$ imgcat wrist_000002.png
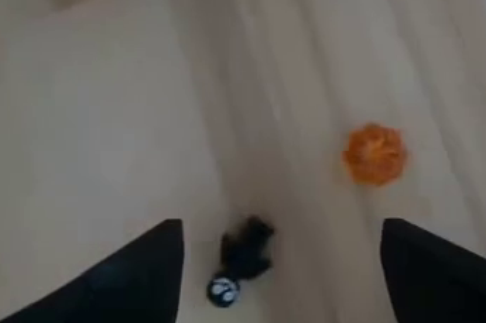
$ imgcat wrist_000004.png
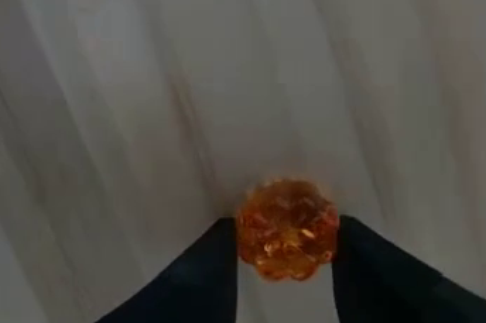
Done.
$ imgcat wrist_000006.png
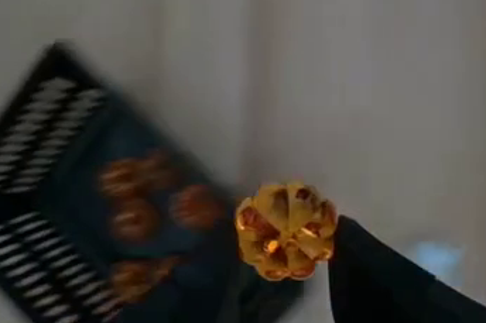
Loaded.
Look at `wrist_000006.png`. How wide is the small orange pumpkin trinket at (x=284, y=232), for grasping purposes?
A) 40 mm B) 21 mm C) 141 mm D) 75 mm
B
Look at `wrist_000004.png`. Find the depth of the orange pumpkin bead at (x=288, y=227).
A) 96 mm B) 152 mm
A
